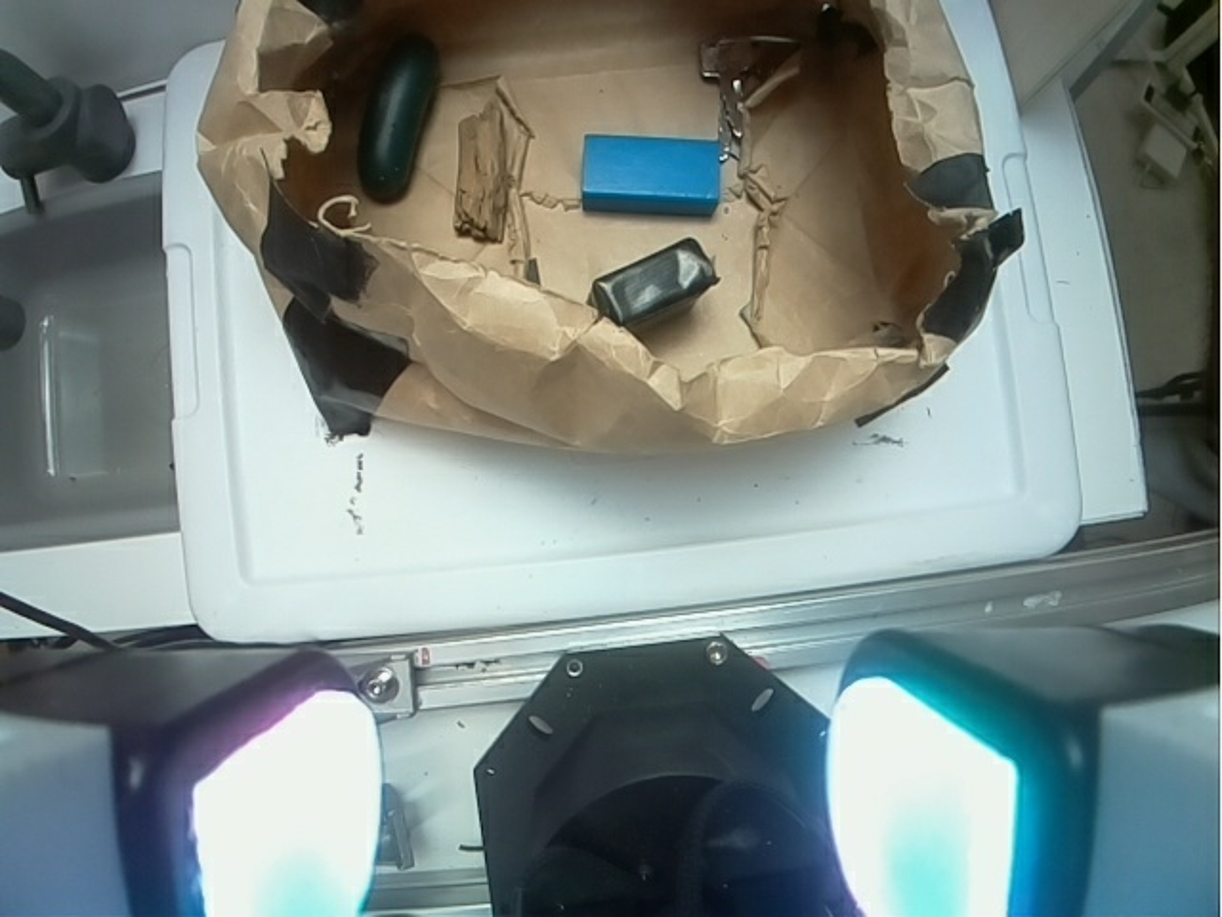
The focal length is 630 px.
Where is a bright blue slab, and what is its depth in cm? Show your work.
Position in the image: (652, 172)
Edge pixels: (581, 173), (720, 179)
Size in the image = √((720 - 581)² + (179 - 173)²) = 139 px
Real size ≈ 6.2 cm
Distance = focal length · real size / size in the image = 630 · 6.2 / 139 = 28.1 cm
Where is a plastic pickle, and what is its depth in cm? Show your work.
Position in the image: (398, 115)
Edge pixels: (364, 108), (425, 126)
Size in the image = √((425 - 364)² + (126 - 108)²) = 64 px
Real size ≈ 2.8 cm
Distance = focal length · real size / size in the image = 630 · 2.8 / 64 = 27.6 cm
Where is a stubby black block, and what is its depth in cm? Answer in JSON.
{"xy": [655, 283], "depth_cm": 25.3}
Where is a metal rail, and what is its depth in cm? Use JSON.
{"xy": [802, 621], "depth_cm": 28.3}
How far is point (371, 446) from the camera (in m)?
0.29
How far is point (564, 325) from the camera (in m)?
0.17
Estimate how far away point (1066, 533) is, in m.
0.28
